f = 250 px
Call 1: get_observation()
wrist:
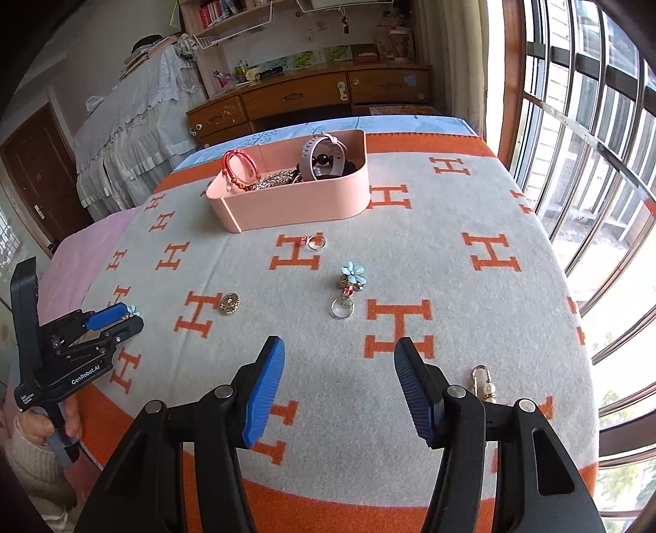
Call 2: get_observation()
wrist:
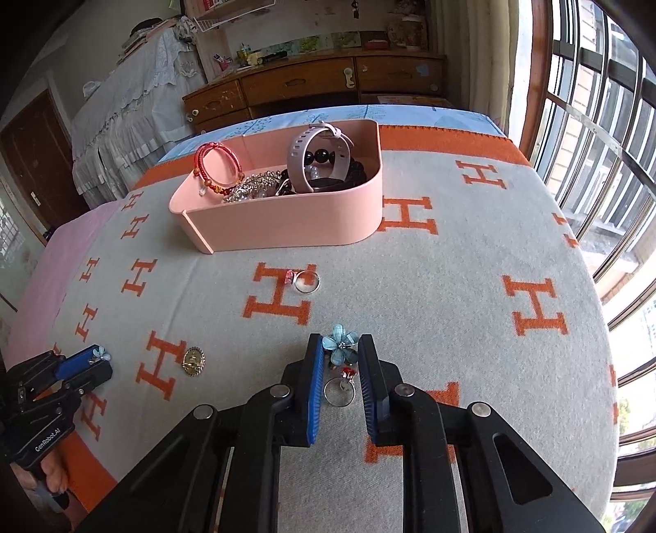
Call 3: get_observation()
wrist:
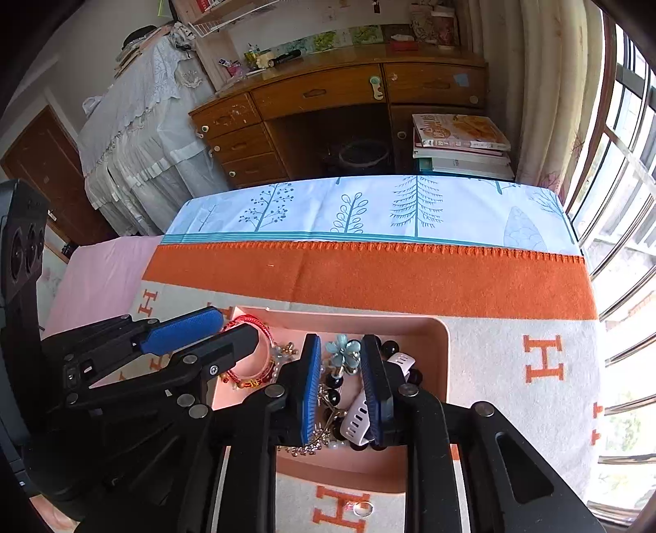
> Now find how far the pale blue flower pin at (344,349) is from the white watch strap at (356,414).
About 3.0 inches
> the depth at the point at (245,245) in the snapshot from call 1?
About 9.7 inches
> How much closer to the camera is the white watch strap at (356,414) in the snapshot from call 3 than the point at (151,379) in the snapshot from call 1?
1.4 inches
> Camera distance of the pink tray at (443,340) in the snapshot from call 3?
About 6.6 inches
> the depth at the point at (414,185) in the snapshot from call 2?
About 8.3 inches
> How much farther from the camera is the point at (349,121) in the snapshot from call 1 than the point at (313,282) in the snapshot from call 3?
6.7 inches
